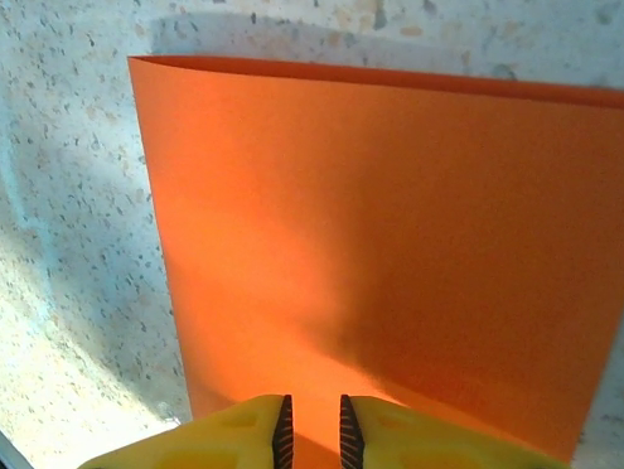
Compare the depth of the flat rectangle at pixel (x=409, y=242) and the spot at pixel (x=71, y=48). Which is farther? Tell me briefly.

The spot at pixel (x=71, y=48) is farther.

Guess how far the spot at pixel (x=213, y=162) is from the lens. Answer in cm. Tell me briefly.

10.3 centimetres or so.

Tell which is farther away: the spot at pixel (x=420, y=376) or the spot at pixel (x=617, y=141). Tell me briefly.

The spot at pixel (x=420, y=376) is farther.

What's the 3D distance the flat rectangle at pixel (x=409, y=242) to the spot at pixel (x=15, y=168)? Answer in cm. Tell me briefly.

Around 15.4 centimetres, point to point.

does the spot at pixel (x=358, y=348) exceed 4.8 centimetres in distance from the camera

Yes

The spot at pixel (x=314, y=237) is how far from the camera? Answer in cm. Tell me briefly.

That's 9.5 centimetres.

how far away is the spot at pixel (x=15, y=168) from the camera in this shot
Answer in cm. Tell me briefly.

Approximately 17.4 centimetres.

Distance of the spot at pixel (x=420, y=376) relative to the spot at pixel (x=314, y=237)? Answer in cm. Tell me briefly.

They're about 3.3 centimetres apart.

